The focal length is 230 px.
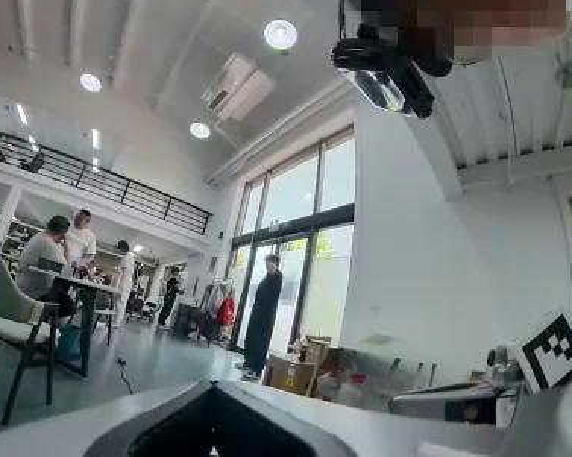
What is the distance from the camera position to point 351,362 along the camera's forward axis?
217.8 cm

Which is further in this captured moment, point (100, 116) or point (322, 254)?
point (100, 116)

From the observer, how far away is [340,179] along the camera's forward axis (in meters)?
4.30

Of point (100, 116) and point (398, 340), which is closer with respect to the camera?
point (398, 340)

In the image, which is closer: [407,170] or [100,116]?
[407,170]

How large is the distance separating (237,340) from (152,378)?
2.95 metres

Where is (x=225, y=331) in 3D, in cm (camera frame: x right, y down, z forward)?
(-128.9, 230.8, 465.7)

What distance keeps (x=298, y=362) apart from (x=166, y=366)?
59.61 inches

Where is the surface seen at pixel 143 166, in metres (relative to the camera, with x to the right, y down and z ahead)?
(-4.008, -1.988, 5.853)

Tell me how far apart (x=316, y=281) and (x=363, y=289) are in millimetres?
1060

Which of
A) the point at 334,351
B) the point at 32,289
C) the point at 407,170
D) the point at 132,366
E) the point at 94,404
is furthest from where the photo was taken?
the point at 407,170

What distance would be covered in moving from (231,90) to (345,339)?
202.84 inches

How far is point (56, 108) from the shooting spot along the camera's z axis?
13.618ft

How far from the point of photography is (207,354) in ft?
10.96

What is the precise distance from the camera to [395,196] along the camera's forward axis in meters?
3.01

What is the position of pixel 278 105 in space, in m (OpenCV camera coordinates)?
(-0.073, -2.903, 5.344)

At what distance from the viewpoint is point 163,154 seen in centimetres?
633.0

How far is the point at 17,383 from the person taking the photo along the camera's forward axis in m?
0.40

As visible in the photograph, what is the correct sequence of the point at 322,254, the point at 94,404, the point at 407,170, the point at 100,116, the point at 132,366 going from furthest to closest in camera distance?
the point at 100,116, the point at 322,254, the point at 407,170, the point at 132,366, the point at 94,404

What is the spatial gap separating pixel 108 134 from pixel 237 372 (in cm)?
707.8

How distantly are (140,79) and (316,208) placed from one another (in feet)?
19.04

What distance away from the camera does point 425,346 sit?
6.717 feet

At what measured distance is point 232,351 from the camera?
167.68 inches
